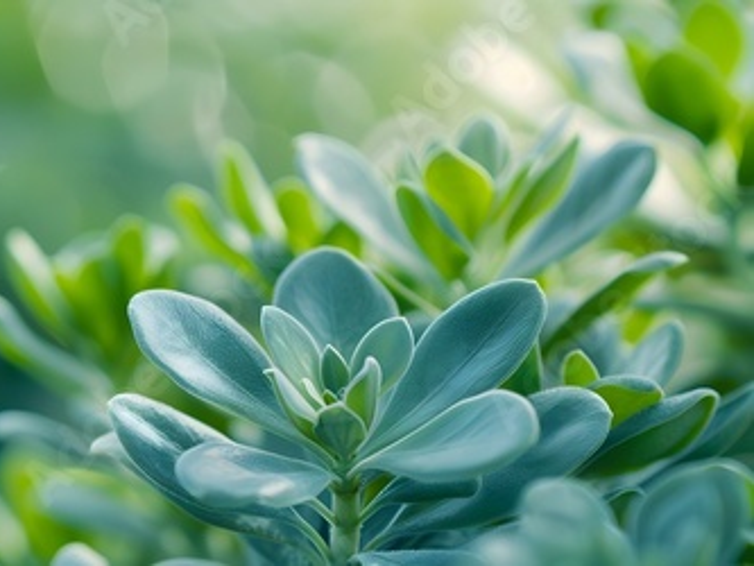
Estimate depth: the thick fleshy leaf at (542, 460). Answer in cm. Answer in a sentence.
The depth is 38.2 cm.

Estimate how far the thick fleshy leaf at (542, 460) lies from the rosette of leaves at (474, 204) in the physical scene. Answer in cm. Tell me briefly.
Around 8.4 cm, point to point.

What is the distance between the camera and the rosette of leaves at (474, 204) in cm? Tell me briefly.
Looks like 45.2 cm.

